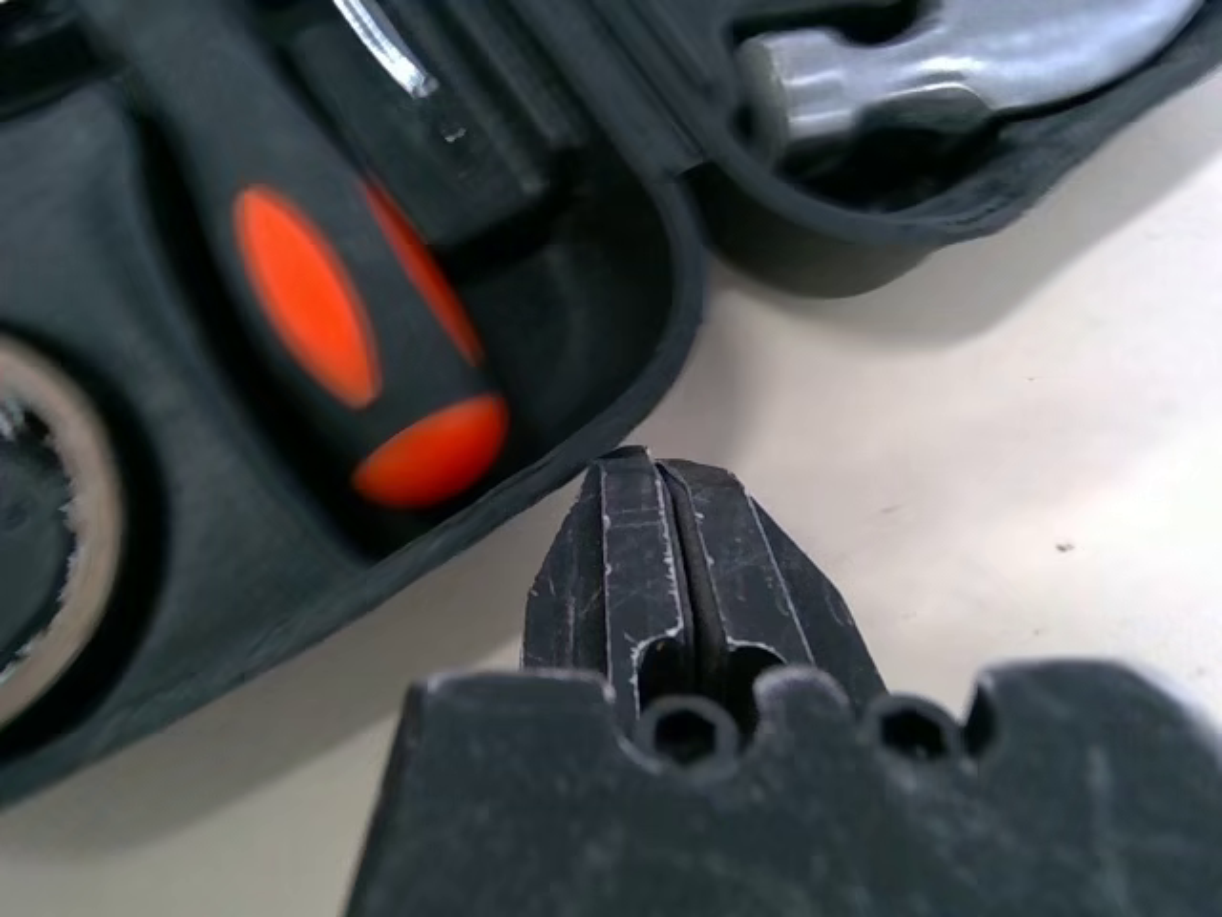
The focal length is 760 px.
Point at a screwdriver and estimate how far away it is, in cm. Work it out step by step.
Position in the image: (358, 325)
Endpoints: (224, 274), (373, 185)
Size in pixels = √((373 − 224)² + (274 − 185)²) = 174 px
Real size ≈ 2.4 cm
Distance = focal length × real size / size in pixels = 760 × 2.4 / 174 = 10.5 cm
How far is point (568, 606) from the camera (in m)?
0.072
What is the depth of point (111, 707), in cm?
9.1
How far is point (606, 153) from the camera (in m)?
0.117
